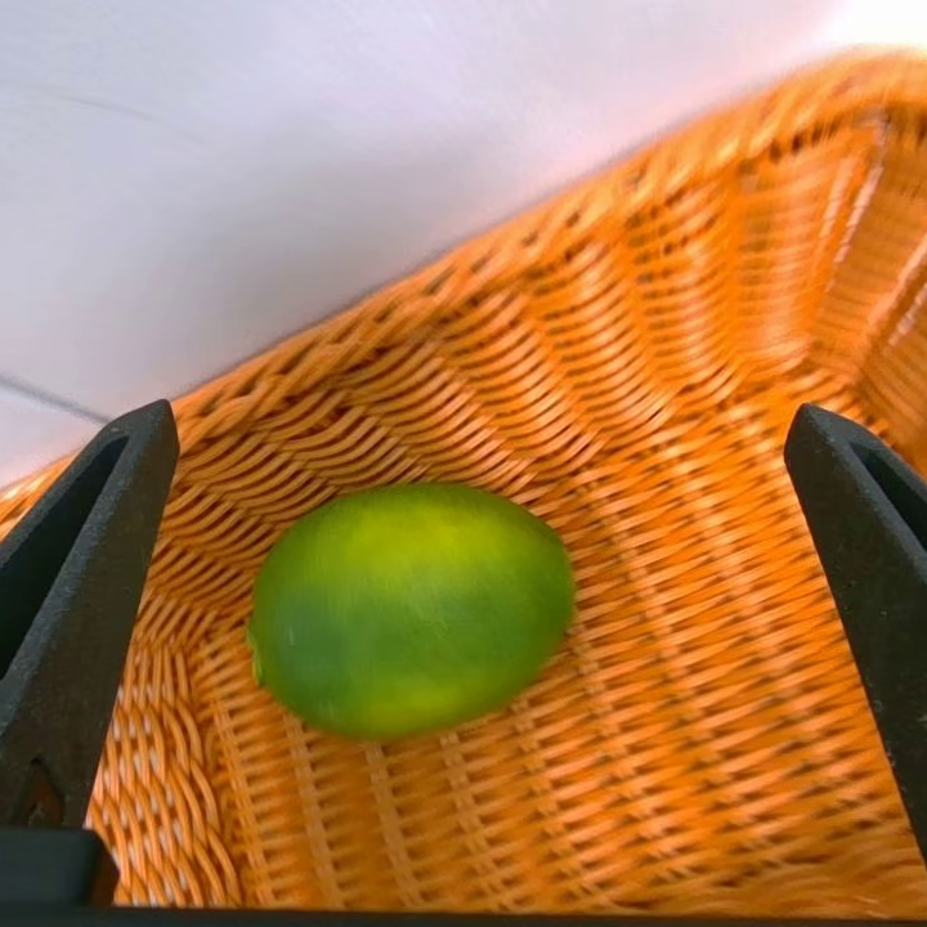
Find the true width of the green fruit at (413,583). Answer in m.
The physical width of the green fruit at (413,583) comes out to 0.086 m.
